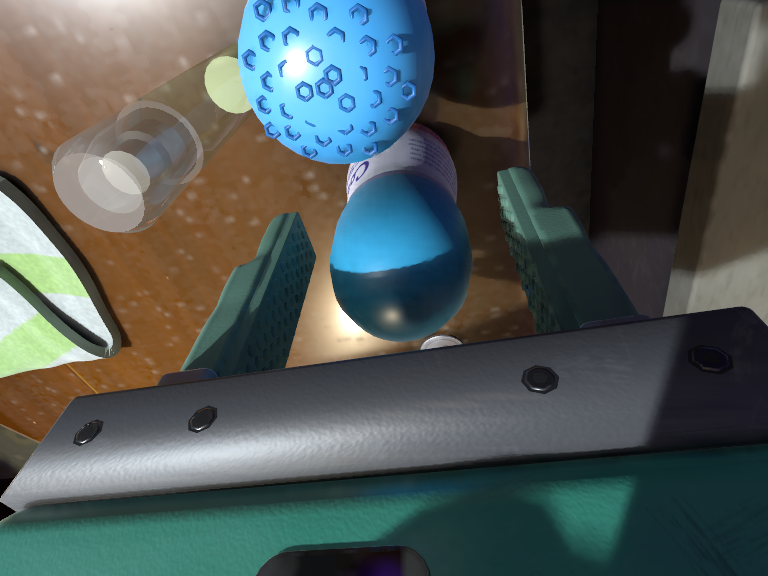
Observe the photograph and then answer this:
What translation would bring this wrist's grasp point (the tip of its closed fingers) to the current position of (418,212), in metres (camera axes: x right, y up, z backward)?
(0.004, -0.005, 0.037)

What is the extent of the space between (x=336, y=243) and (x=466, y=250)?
36 mm

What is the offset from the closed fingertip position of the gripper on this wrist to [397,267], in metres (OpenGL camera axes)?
(-0.002, -0.020, 0.044)

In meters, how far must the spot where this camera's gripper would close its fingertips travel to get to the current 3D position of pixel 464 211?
0.059

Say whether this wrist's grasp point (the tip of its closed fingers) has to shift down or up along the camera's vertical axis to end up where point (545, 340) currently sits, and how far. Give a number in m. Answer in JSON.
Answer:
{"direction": "down", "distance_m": 0.032}

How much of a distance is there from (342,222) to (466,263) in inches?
1.46

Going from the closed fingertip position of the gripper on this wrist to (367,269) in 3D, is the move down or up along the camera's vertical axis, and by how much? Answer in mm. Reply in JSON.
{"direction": "down", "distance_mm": 20}

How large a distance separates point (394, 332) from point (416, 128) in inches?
3.37

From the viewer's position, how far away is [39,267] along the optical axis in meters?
0.223

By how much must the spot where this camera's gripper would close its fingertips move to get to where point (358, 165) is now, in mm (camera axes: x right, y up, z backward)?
(-15, 19, -4)

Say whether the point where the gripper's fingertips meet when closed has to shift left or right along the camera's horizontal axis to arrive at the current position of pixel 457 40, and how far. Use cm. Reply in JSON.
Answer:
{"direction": "right", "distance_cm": 2.1}

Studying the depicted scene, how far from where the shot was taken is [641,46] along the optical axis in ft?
1.903

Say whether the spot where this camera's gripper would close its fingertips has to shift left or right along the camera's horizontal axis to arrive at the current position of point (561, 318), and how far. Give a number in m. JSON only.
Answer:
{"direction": "right", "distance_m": 0.029}

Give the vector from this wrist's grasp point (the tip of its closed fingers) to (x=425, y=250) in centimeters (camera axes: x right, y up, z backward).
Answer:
(0.5, -1.5, 4.2)

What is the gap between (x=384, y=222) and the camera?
112mm

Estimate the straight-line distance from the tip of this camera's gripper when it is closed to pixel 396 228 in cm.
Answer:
4.2

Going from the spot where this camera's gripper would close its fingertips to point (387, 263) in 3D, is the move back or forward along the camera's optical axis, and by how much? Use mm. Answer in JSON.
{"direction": "back", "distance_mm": 44}

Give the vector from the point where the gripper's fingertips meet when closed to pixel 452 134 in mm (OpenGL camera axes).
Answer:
(22, 38, -27)

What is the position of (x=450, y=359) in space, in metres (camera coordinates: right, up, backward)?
(0.010, -0.011, -0.065)

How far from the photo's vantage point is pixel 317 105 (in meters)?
0.081
